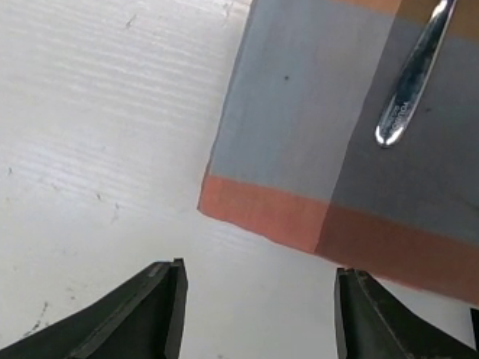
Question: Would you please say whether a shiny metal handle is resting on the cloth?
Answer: Yes, it is.

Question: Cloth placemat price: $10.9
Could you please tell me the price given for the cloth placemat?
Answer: It is $10.9.

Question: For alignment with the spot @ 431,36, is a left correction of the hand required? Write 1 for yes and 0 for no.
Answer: 0

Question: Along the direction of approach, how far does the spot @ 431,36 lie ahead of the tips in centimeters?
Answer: Approx. 17 centimeters.

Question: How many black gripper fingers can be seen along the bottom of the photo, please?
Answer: There are two black gripper fingers.

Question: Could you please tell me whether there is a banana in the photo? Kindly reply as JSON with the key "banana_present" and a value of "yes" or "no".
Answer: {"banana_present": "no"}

